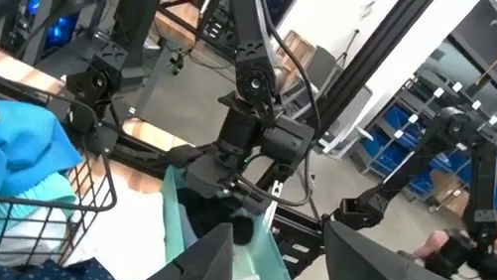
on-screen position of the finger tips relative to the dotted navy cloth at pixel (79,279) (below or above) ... above
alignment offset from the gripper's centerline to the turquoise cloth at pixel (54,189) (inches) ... left: 8.7, then down: 2.6
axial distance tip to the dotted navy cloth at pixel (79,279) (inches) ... 6.3
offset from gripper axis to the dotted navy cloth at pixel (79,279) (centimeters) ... left: 17.7, then down: 13.7
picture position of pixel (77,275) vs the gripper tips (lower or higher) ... lower
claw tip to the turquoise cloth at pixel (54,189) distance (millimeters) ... 316
